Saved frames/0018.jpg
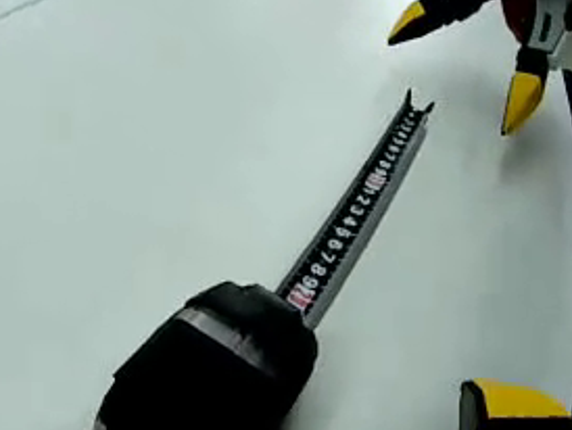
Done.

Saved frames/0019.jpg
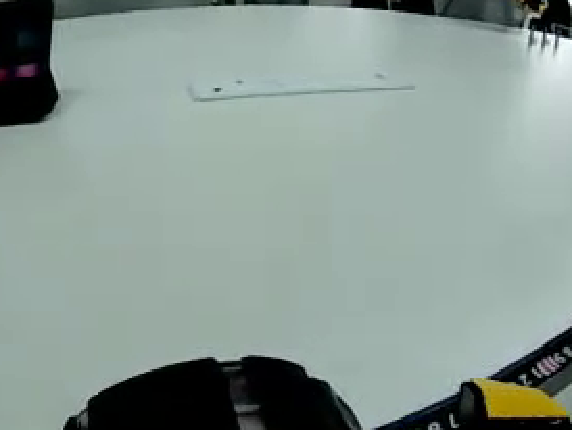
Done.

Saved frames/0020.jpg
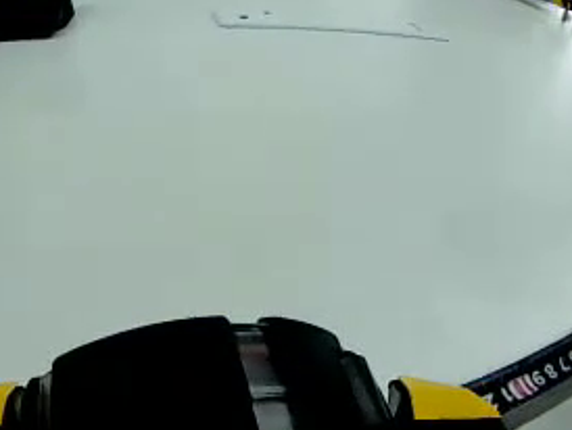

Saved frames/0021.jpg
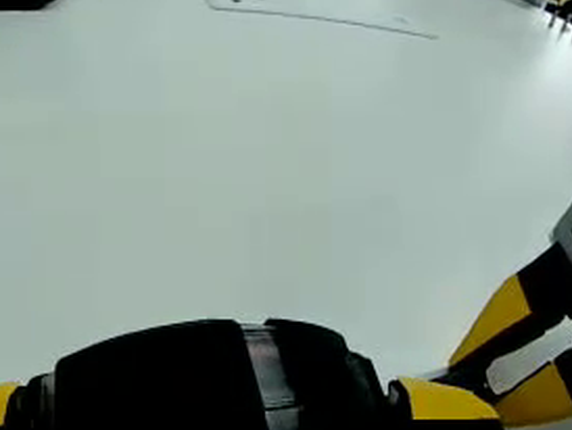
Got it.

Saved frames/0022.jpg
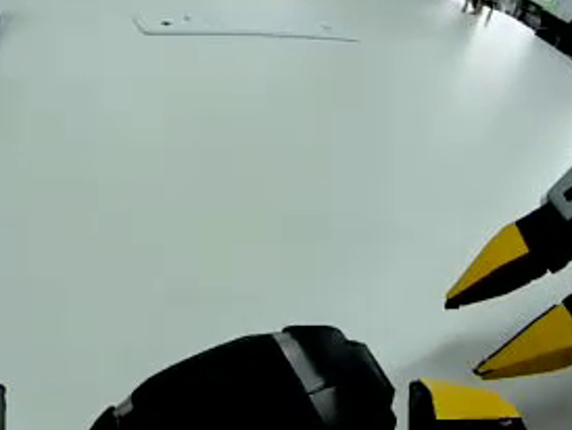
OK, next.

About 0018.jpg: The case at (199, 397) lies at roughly 10.3 cm from the camera.
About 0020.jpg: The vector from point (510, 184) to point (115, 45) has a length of 35.4 cm.
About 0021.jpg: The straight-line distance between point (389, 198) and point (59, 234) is 18.7 cm.
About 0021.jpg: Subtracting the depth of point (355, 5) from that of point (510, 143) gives -17.4 cm.
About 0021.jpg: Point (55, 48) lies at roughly 29.1 cm from the camera.
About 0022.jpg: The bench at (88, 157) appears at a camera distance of 25.7 cm.
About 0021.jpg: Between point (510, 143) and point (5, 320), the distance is 40.9 cm.
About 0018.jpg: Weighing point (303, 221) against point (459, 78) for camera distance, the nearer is point (303, 221).
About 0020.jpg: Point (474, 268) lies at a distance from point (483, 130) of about 17.2 cm.
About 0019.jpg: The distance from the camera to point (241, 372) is 10.4 cm.
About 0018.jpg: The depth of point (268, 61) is 37.6 cm.
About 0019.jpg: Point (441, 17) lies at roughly 125.4 cm from the camera.
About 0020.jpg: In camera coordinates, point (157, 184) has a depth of 23.0 cm.
